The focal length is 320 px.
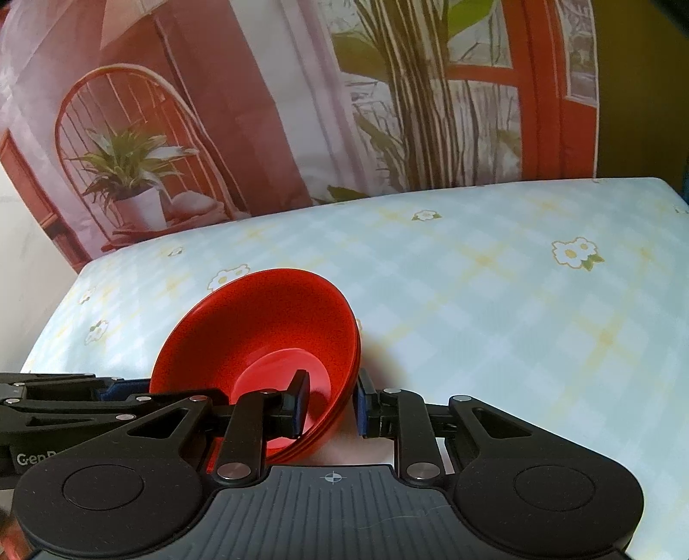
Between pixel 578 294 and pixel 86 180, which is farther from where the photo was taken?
pixel 86 180

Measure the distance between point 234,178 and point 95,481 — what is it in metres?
0.465

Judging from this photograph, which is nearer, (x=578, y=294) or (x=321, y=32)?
(x=578, y=294)

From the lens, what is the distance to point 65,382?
0.129 meters

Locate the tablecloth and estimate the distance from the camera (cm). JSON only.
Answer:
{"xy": [495, 301], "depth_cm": 19.4}

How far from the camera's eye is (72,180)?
491 millimetres

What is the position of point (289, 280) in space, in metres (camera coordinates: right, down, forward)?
(-0.021, -0.011, 0.166)

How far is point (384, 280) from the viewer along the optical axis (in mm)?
241

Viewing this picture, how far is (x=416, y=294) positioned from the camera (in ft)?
0.727

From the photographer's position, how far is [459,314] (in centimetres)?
19.8

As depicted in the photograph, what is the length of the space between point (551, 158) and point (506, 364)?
0.924 ft

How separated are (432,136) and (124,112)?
45.0 centimetres

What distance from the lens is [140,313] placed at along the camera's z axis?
0.316 meters

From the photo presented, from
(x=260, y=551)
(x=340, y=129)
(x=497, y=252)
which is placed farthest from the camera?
(x=340, y=129)

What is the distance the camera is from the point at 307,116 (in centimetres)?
34.4

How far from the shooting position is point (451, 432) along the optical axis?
8.2 cm

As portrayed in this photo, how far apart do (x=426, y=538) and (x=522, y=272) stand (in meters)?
0.211

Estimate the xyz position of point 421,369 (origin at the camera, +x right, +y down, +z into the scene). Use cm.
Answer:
(5.4, 4.0, 18.1)
